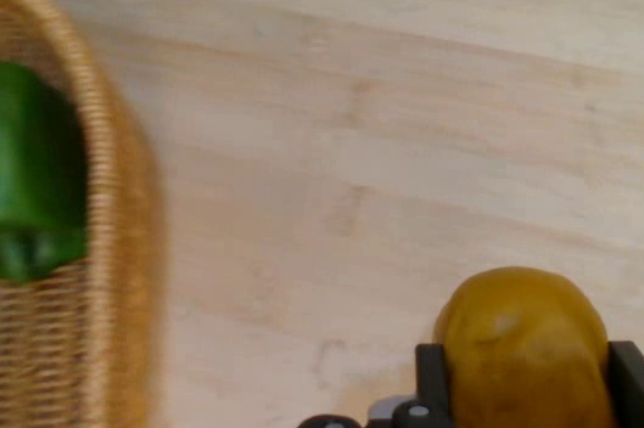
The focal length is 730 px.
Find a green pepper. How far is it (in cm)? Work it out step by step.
Location: (37, 172)
Edges: (43, 80), (43, 277)
Size in the image = 277 − 80 = 197 px
Physical size ≈ 8.4 cm
Depth = focal length × physical size / size in the image = 730 × 8.4 / 197 = 31.1 cm
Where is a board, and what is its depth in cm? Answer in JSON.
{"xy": [427, 147], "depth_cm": 32.9}
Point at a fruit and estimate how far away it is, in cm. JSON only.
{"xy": [525, 373], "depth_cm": 16.4}
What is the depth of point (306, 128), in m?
0.341
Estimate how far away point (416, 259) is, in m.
0.321
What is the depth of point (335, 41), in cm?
34.6
